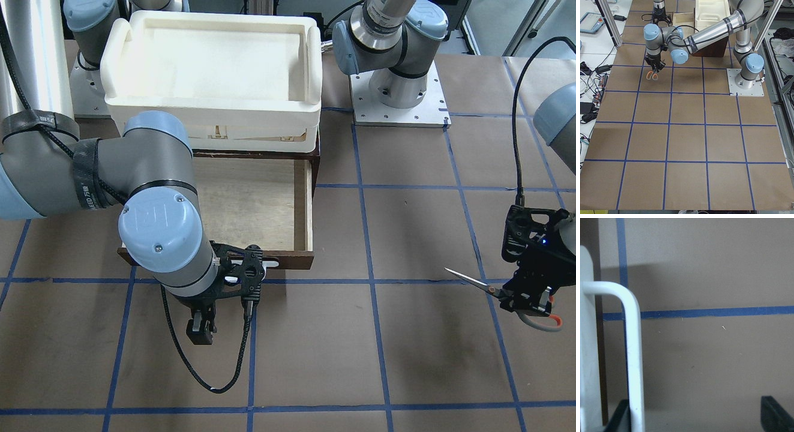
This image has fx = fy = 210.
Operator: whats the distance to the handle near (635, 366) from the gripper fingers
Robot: 0.063 metres
